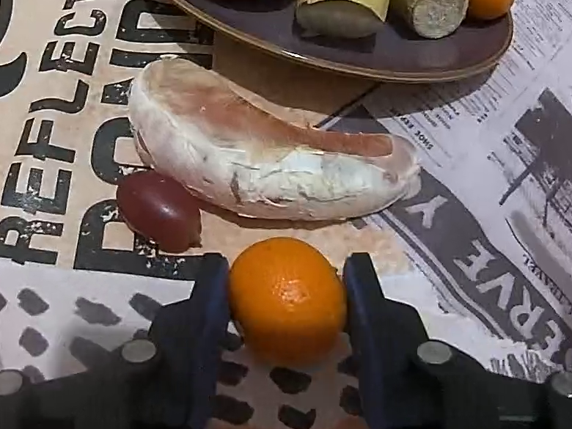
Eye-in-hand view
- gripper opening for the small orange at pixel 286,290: 2.7 cm.
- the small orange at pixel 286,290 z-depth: 10.2 cm.
